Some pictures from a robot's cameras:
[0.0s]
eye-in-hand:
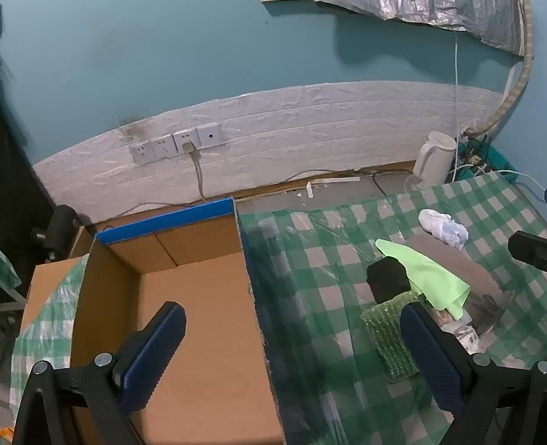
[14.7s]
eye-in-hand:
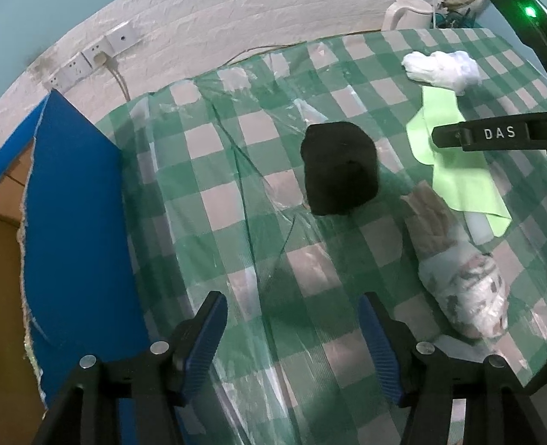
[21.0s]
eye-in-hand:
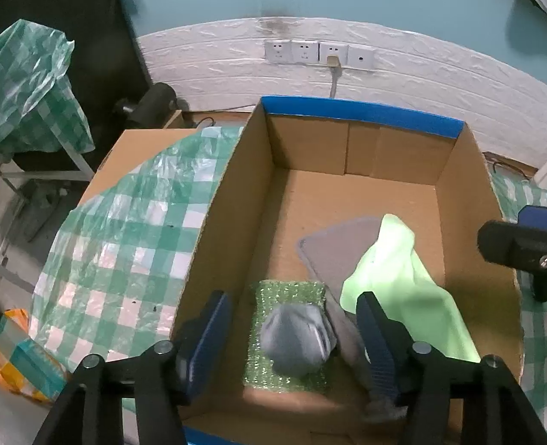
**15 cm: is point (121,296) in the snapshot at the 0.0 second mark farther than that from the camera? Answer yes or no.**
Yes

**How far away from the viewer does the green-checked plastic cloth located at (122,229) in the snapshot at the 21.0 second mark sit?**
It's about 32.2 cm away.

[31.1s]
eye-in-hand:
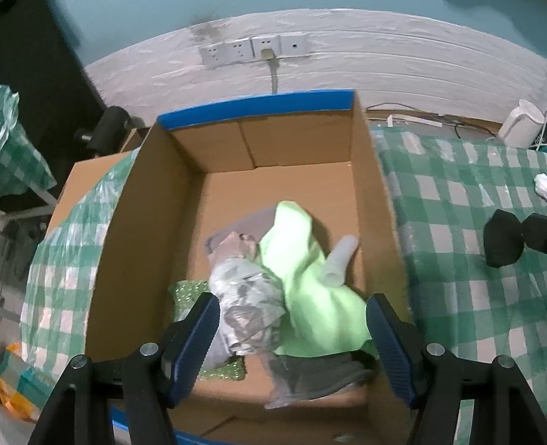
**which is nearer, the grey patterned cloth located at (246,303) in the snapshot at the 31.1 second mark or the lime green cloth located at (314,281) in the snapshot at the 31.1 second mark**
I'd say the grey patterned cloth.

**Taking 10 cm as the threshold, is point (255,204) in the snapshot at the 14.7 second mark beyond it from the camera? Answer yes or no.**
Yes

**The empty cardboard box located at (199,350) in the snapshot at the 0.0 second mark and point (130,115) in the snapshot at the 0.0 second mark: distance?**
I'd say 76.3 cm.

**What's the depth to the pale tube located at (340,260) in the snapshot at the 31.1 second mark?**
About 22.8 cm from the camera.

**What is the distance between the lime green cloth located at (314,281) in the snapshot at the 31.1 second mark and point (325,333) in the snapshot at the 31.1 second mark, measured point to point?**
Estimated: 4.4 cm.

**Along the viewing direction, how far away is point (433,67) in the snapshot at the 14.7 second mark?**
Close to 20.7 cm.

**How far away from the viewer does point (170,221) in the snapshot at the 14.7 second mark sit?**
19.2 cm from the camera.

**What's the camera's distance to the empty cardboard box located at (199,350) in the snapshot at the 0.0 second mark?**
I'd say 31.5 cm.

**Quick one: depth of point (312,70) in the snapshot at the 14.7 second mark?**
Around 24.1 cm.

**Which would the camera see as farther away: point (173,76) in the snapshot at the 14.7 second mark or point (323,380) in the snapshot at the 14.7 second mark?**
Point (173,76) in the snapshot at the 14.7 second mark is further away.

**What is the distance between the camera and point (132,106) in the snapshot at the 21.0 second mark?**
The depth is 78.7 cm.

